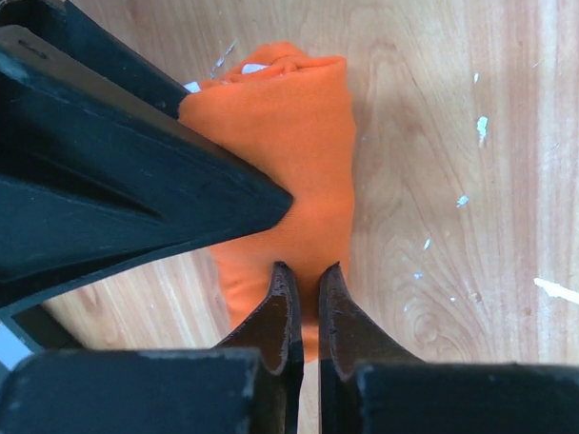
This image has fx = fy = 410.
(1) Give the depth of the underwear at (306, 133) relative to the camera. A rough figure will do.
Solution: 12 cm
(2) Which is farther away in this picture, the spot at (406, 124) or the spot at (127, 121)?
Solution: The spot at (406, 124)
(3) Let me know whether the spot at (547, 360) is farther from the camera than 30 cm.
Solution: No
(4) Report the depth value at the spot at (2, 311). A rough figure will do.
Solution: 10 cm
(5) camera-to-spot at (80, 290) minus camera-to-spot at (558, 137)? A rough figure will do.
Solution: 13 cm
(6) In this picture, how far from the camera is the spot at (52, 143)? A rough figure will do.
Solution: 9 cm
